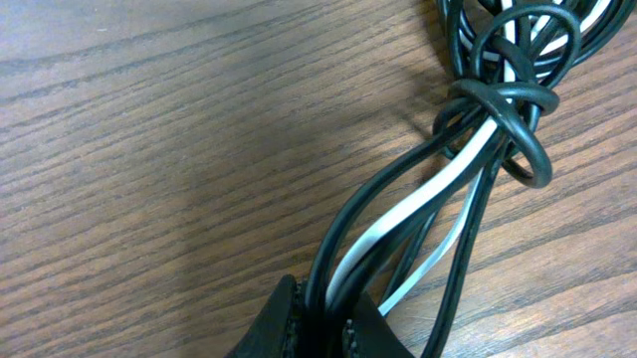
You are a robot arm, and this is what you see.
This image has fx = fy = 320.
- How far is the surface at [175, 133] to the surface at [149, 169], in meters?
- ~0.018 meters
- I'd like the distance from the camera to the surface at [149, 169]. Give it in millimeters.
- ~133 millimeters
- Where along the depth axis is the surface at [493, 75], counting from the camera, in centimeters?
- ~12.2 centimeters
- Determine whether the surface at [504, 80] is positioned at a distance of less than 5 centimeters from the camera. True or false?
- false
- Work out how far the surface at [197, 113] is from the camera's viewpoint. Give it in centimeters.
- ~13.8 centimeters
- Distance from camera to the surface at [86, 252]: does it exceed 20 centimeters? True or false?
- false
